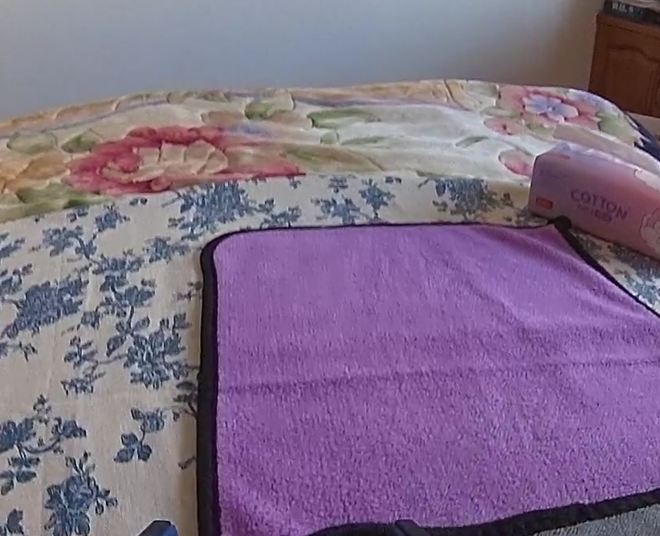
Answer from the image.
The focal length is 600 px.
<question>How long would a straight line from the tissue pack at (623, 205) to the bed at (25, 322) be? (Unit: cm) Number only.</question>
<answer>46.5</answer>
<question>please estimate depth for the tissue pack at (623, 205)
(Unit: cm) Number only.</question>
<answer>47.0</answer>
<question>Say which is nearer to the lens: the bed at (25, 322) or the spot at (422, 17).</question>
<answer>bed at (25, 322)</answer>
<question>What's the distance to the spot at (148, 131) from the camera position? (Unit: cm) Number only.</question>
<answer>77.4</answer>
<question>Along the viewing direction, how far away is the spot at (315, 501)? (Unit: cm) Number only.</question>
<answer>21.5</answer>
<question>For the log: distance between the spot at (148, 131) and the spot at (315, 501)? (Unit: cm) Number only.</question>
<answer>66.8</answer>
<question>How far into the scene is the spot at (376, 13), counting from the camera? (Unit: cm) Number only.</question>
<answer>163.6</answer>
<question>Check: the spot at (115, 504) nearer than 15 centimeters to camera? (yes/no)</question>
<answer>no</answer>
